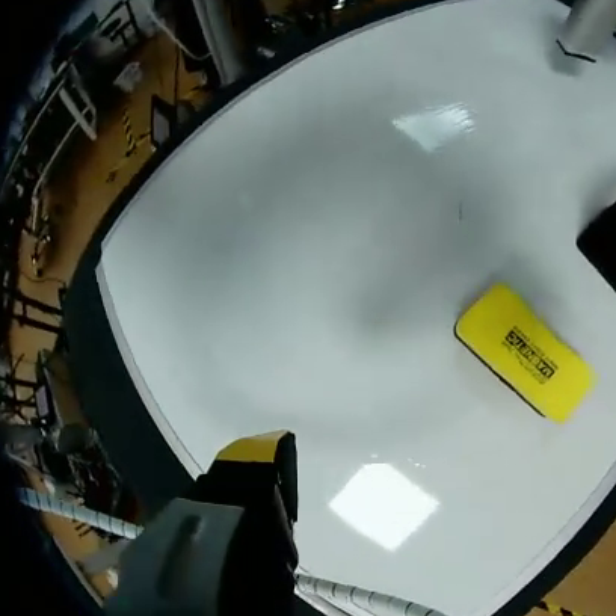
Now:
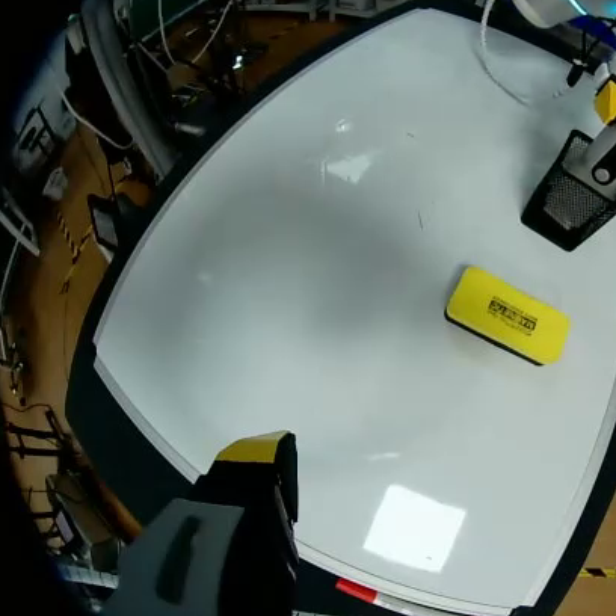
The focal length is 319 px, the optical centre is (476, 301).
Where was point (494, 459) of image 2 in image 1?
[460, 497]
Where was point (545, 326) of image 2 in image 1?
[563, 378]
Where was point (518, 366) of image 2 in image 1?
[522, 411]
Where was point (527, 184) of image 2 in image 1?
[594, 205]
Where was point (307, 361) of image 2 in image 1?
[295, 334]
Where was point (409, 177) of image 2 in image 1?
[465, 162]
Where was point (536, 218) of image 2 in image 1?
[594, 245]
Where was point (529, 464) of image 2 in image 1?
[495, 512]
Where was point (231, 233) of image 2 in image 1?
[259, 175]
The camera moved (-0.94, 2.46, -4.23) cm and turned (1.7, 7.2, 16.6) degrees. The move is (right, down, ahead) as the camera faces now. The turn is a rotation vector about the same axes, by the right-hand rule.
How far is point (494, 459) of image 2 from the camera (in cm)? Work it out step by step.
Match in image 1: (460, 497)
Lens distortion: too large to triangulate
Estimated depth ≈ 25.8 cm
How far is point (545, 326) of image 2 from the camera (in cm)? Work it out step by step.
Match in image 1: (563, 378)
Lens distortion: small
Without the rotation = (563, 378) rotated by (-1.7, -7.2, -16.6) degrees = (541, 364)
Disparity in y = 364 - 326 = 38 px
Pixels from centre = 364 - 301 = 63 px
Depth = (focal length * move down - pixels from centre * move ahead) / disparity = (319 * 2.46 - 63 * (-4.23)) / 38 = (784.74 - (-266.49)) / 38 = 1051.23 / 38 = 27.7 cm
